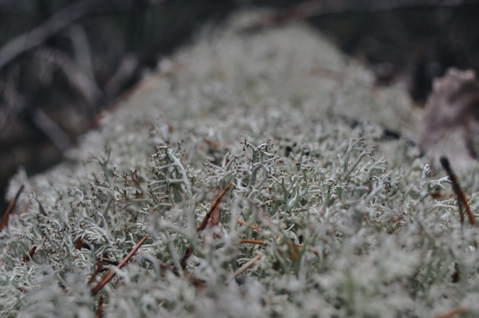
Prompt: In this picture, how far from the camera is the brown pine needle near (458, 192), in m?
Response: Around 0.168 metres.

